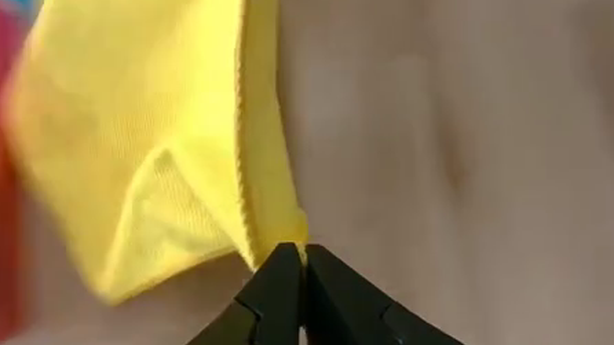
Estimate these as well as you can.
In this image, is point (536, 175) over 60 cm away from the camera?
no

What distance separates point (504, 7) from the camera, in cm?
I'd estimate 29.9 cm.

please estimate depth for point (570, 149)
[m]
That's 0.281 m.

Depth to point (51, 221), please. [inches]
Close to 11.2 in.

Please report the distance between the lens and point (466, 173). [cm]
About 28.1 cm from the camera.

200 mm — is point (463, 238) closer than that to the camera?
no

